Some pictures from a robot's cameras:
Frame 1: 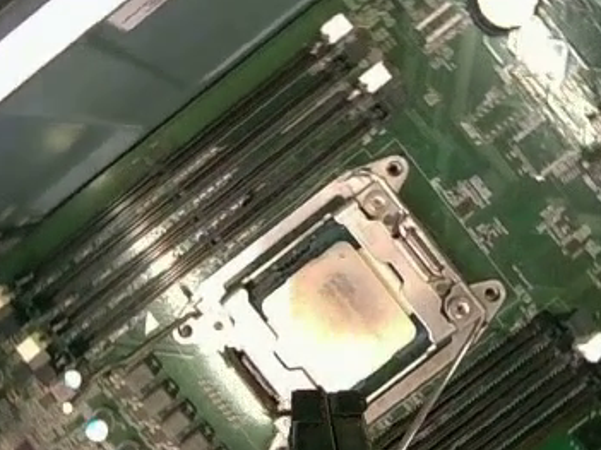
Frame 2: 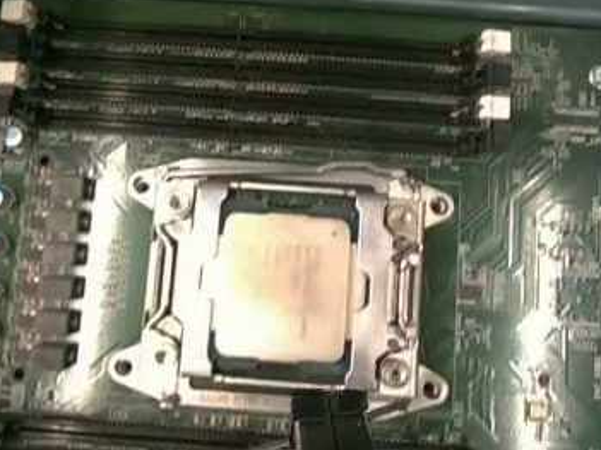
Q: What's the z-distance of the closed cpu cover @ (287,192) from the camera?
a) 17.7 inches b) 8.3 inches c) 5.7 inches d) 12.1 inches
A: b
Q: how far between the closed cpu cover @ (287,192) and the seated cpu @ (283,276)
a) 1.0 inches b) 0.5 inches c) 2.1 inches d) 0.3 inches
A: a
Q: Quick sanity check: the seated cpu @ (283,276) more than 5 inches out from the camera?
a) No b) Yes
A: b
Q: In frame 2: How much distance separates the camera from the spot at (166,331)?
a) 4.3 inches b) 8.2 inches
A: b
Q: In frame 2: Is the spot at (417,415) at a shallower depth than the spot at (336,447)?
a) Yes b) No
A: b
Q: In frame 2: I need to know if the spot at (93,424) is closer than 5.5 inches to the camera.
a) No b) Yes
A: a
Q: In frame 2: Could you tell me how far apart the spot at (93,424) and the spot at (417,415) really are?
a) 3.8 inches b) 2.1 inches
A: a
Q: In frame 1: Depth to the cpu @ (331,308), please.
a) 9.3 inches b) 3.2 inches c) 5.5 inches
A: a
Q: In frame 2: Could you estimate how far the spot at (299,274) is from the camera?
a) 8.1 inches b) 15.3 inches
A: a
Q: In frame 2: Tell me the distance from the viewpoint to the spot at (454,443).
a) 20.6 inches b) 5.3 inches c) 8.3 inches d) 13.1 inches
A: c
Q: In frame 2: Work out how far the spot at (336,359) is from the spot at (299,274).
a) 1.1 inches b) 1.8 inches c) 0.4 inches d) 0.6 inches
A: a
